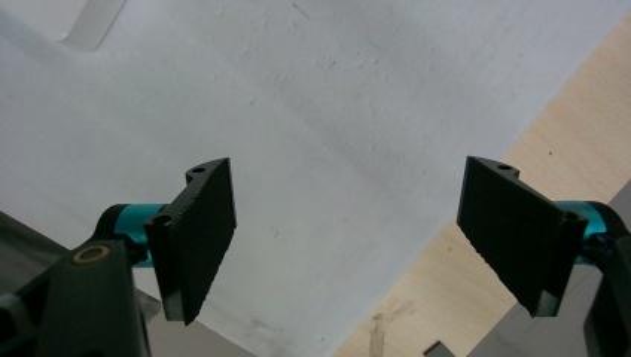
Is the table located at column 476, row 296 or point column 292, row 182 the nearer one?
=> Point column 292, row 182.
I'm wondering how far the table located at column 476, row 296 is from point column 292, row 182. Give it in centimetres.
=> 19.0cm.
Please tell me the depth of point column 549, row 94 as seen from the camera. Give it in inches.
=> 8.9in.
